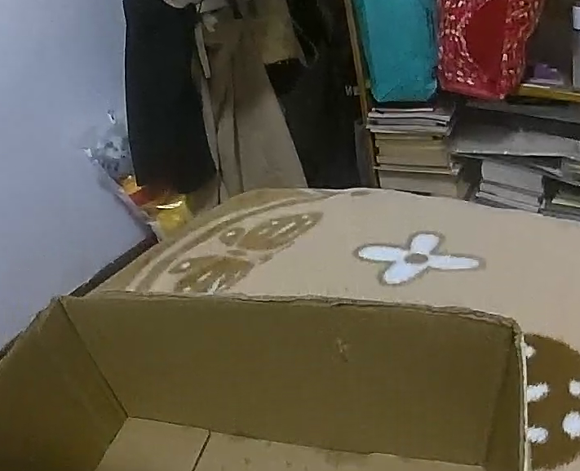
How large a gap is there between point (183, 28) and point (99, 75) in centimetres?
30.7

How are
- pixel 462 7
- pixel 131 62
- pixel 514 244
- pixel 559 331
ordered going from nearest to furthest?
pixel 559 331, pixel 514 244, pixel 462 7, pixel 131 62

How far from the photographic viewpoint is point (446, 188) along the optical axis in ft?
3.727

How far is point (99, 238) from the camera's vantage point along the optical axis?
1.308 meters

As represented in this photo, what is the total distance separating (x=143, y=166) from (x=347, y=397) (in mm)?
1019

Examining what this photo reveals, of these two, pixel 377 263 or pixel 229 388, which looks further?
pixel 377 263

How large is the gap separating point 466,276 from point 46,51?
112.1 cm

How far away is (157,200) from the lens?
122.6cm

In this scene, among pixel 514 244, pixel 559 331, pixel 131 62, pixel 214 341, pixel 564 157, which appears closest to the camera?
pixel 214 341

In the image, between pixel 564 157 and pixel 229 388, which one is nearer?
pixel 229 388

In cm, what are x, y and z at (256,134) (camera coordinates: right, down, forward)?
(-7.9, -24.4, 119.0)

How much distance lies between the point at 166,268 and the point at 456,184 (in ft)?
2.615

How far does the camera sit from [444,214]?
51.2 centimetres

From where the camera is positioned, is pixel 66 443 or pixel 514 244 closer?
pixel 66 443

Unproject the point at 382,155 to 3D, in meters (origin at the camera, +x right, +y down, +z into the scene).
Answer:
(0.216, -0.193, 1.166)

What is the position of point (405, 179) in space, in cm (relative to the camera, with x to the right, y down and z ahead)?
(26.9, -13.7, 117.1)

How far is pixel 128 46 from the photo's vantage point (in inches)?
42.72

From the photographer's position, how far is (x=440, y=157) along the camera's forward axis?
3.632 ft

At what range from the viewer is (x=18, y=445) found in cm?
22.7

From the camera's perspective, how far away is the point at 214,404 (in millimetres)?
279

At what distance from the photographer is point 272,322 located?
23.6 centimetres

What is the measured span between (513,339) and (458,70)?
0.886 meters

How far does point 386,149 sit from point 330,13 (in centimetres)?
39.6
